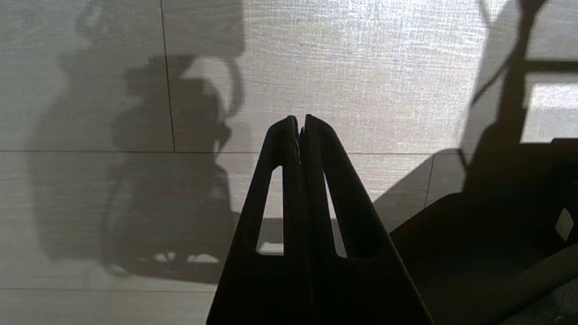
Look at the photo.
Prompt: So is the point at 419,151 further from the camera than 0.81m, would you say? (yes/no)
Response: no

Prompt: Which is further into the scene, the point at 411,237 or the point at 35,52? Tell me briefly.
Response: The point at 411,237, I'd say.

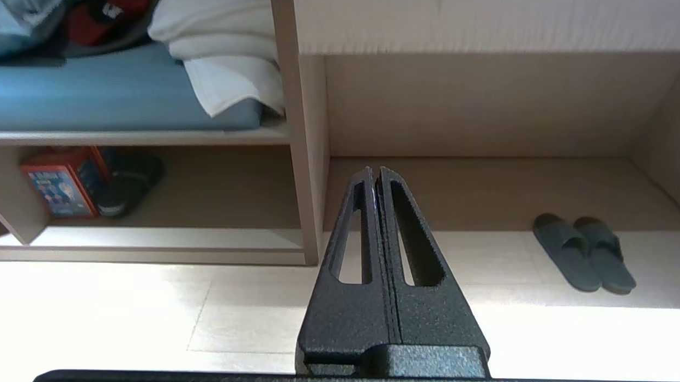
Prompt: So is the point at 119,275 further from the camera than 2m, would you say? (yes/no)
Response: no

Prompt: Which is further into the scene, the point at 658,241 or the point at 554,137? Tell me briefly.
Response: The point at 554,137, I'd say.

